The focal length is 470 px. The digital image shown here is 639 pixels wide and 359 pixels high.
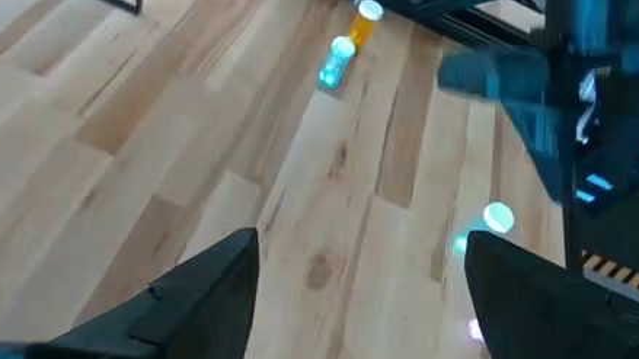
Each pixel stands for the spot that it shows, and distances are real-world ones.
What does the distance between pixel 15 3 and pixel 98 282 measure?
0.30m

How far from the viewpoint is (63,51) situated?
43.9cm

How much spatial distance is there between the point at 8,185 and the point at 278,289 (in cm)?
22.2

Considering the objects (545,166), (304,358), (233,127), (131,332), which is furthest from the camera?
(233,127)

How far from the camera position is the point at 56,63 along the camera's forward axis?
0.43 meters

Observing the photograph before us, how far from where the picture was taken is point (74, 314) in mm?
330

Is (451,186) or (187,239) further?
(451,186)

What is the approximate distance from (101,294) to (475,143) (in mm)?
419

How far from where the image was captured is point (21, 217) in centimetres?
35.1

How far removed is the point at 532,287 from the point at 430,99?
1.675 ft

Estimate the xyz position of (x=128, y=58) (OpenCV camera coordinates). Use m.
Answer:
(-0.185, -0.118, 0.458)

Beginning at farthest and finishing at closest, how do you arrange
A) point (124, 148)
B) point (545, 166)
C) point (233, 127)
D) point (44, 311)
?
point (233, 127)
point (124, 148)
point (44, 311)
point (545, 166)

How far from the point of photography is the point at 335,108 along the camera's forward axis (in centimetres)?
51.0

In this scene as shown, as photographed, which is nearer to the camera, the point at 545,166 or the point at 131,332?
the point at 131,332

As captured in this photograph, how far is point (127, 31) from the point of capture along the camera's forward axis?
0.48 m

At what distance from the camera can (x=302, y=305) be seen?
385mm

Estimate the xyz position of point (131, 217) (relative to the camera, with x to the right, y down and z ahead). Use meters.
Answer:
(-0.149, 0.030, 0.378)

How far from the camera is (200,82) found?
0.47m

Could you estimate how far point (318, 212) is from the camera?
0.43 m

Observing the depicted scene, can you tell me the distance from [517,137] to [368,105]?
202 mm

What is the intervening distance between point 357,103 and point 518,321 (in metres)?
0.45

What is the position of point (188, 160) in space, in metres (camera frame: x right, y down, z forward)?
(-0.116, -0.017, 0.420)

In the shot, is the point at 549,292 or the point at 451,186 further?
the point at 451,186
